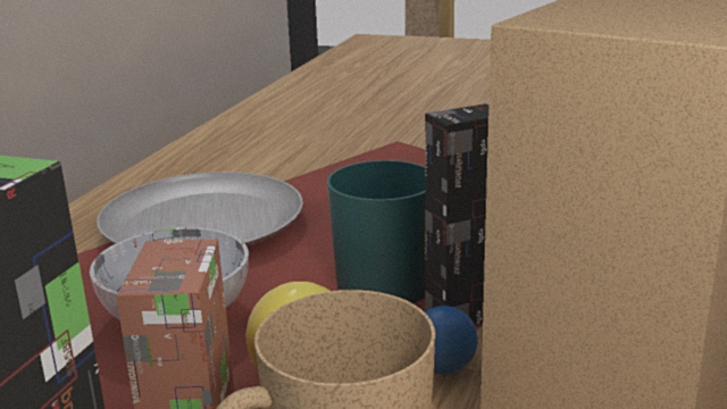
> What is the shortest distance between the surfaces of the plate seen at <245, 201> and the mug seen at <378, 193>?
74 millimeters
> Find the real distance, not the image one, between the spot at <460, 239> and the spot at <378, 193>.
120 millimeters
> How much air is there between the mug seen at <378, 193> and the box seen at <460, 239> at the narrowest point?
8 millimeters
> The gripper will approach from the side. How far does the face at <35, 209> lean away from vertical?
0°
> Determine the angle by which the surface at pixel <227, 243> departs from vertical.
6°
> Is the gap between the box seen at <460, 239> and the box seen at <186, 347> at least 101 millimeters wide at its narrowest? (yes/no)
yes
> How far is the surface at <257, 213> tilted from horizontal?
0°
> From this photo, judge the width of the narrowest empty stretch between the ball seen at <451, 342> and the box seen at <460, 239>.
21 millimeters
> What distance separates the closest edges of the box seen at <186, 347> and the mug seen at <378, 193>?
125 millimeters
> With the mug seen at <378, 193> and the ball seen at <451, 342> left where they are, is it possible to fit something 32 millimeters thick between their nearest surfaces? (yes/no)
yes
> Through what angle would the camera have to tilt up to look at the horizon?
23°
